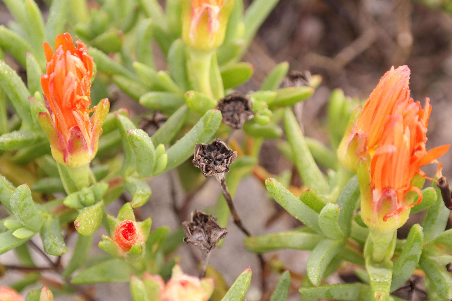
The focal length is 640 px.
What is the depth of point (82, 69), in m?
0.12
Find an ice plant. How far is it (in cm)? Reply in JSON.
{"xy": [70, 103], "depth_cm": 11.7}
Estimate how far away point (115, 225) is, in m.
0.13
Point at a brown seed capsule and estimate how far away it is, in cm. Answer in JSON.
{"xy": [213, 157], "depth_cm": 12.7}
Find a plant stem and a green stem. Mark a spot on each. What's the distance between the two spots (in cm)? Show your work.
Plant stem: pixel (230, 202), depth ≈ 14.1 cm
Green stem: pixel (200, 70), depth ≈ 14.8 cm
Offset in the image plane ≈ 3.1 cm
Depth offset = 14.8 − 14.1 = 0.7 cm
Distance = √(offset in the image plane² + depth offset²) = √(3.1² + 0.7²) = 3.2 cm
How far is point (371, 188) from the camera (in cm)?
11.8
